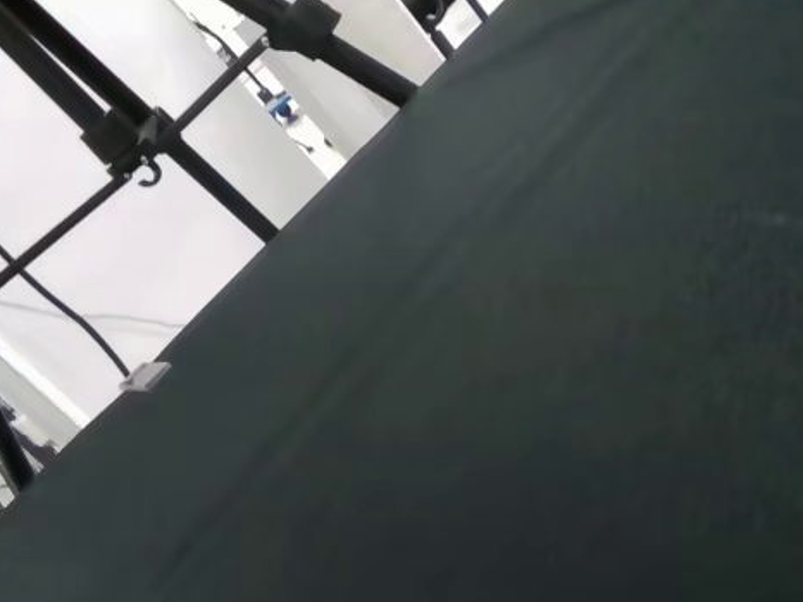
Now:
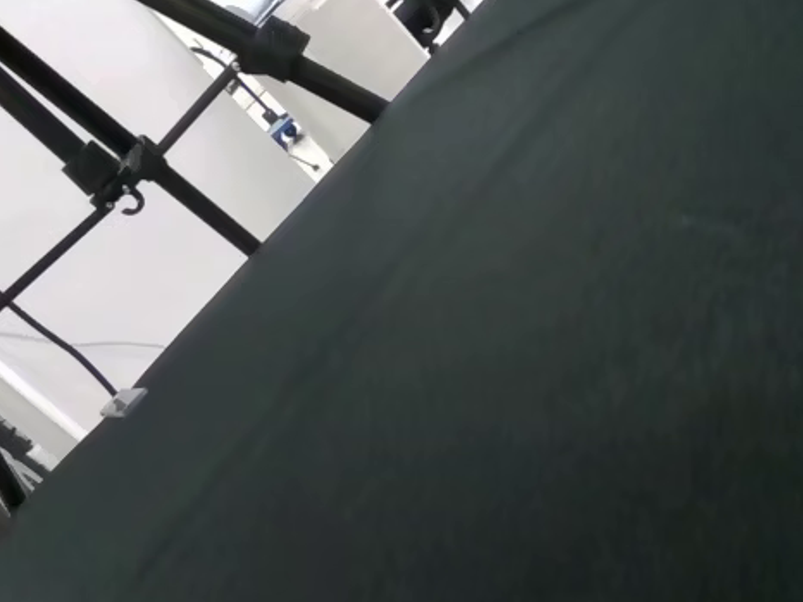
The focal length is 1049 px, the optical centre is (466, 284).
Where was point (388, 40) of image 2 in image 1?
[393, 24]
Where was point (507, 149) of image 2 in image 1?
[555, 141]
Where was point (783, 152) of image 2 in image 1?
out of view
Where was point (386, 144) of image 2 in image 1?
[417, 130]
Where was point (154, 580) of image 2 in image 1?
[194, 559]
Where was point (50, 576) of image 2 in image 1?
[76, 549]
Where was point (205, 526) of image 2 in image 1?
[248, 507]
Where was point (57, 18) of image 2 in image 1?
out of view
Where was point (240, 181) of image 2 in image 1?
[238, 159]
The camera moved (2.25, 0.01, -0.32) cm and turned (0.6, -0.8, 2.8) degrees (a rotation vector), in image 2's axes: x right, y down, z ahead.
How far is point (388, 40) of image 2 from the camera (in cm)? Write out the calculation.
Match in image 1: (393, 24)
Lens distortion: small
Corrected for the turn = (393, 24) rotated by (-0.6, 0.8, -2.8) degrees = (396, 39)
Shift in x = 396 - 388 = 8 px, too small to triangulate
Depth ~ 314.0 cm
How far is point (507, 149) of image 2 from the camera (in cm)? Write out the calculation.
Match in image 1: (555, 141)
Lens distortion: small
Corrected for the turn = (555, 141) rotated by (-0.6, 0.8, -2.8) degrees = (563, 147)
Shift in x = 563 - 507 = 56 px
Pixels from centre = 563 - 466 = 97 px
Depth = (focal length * move right - pixels from centre * move ahead) / shift = (1049 * 2.25 - 97 * (-0.32)) / 56 = (2360.25 - (-31.04)) / 56 = 2391.29 / 56 = 42.7 cm
